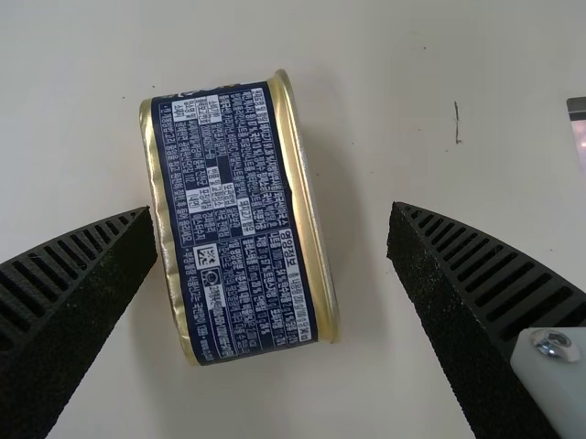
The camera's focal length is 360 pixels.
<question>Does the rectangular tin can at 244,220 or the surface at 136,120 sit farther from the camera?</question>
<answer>The surface at 136,120</answer>
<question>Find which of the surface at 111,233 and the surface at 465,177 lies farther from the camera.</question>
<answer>The surface at 465,177</answer>
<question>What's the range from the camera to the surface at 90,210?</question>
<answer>16 centimetres</answer>
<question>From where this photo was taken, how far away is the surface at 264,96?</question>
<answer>12 centimetres</answer>
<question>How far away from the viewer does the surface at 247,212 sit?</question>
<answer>11 centimetres</answer>
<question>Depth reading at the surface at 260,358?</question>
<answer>16 centimetres</answer>
